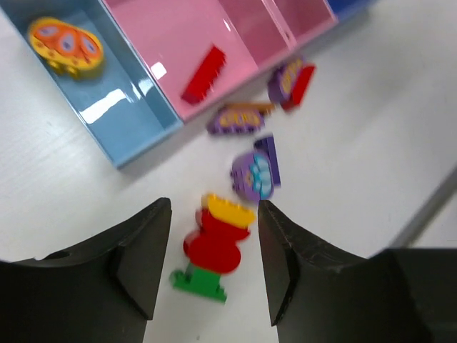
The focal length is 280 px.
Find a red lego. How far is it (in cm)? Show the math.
Position in the image: (208, 71)
Edge pixels: (189, 102), (220, 51)
Apparent span = sqrt((220 - 189)^2 + (102 - 51)^2) = 60 px
Real span ≈ 6.8 cm
Distance from the camera = focal length * real span / apparent span = 280 * 6.8 / 60 = 31.7 cm
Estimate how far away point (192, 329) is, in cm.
33.2
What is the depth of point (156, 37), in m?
0.326
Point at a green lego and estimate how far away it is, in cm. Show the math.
Position in the image: (201, 281)
Edge pixels: (173, 272), (222, 287)
Apparent span = sqrt((222 - 173)^2 + (287 - 272)^2) = 51 px
Real span ≈ 5.9 cm
Distance from the camera = focal length * real span / apparent span = 280 * 5.9 / 51 = 32.4 cm
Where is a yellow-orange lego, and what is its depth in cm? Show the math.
Position in the image: (70, 49)
Edge pixels: (56, 72), (74, 25)
Apparent span = sqrt((74 - 56)^2 + (72 - 25)^2) = 50 px
Real span ≈ 4.8 cm
Distance from the camera = focal length * real span / apparent span = 280 * 4.8 / 50 = 26.9 cm
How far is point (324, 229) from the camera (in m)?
0.394
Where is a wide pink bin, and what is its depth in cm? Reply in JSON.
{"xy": [172, 33], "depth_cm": 33.2}
